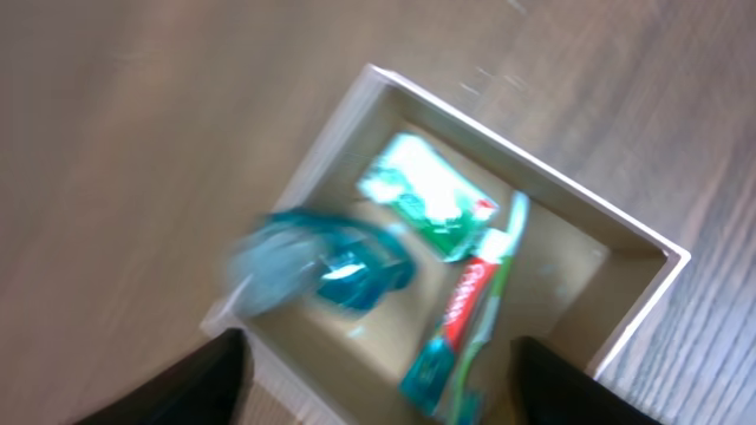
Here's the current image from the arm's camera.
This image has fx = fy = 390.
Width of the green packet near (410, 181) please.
~5.1 cm
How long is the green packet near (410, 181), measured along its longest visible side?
~9.5 cm
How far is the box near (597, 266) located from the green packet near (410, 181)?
~14.7 cm
